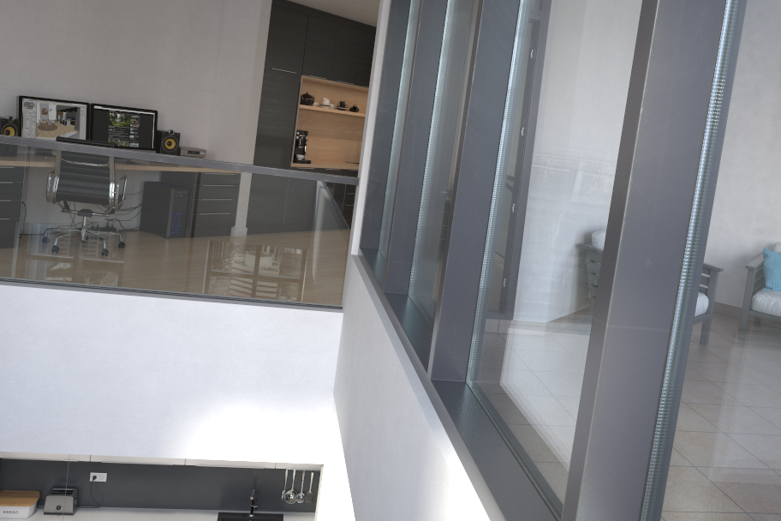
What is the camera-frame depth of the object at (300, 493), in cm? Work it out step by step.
Opposite edges: (294, 469), (294, 504)
Physical size across the view: about 34.1 cm
Apparent size = 504 - 469 = 35 px
Focal length: about 760 px
Depth = focal length * physical size / apparent size = 760 * 34.1 / 35 = 740.5 cm
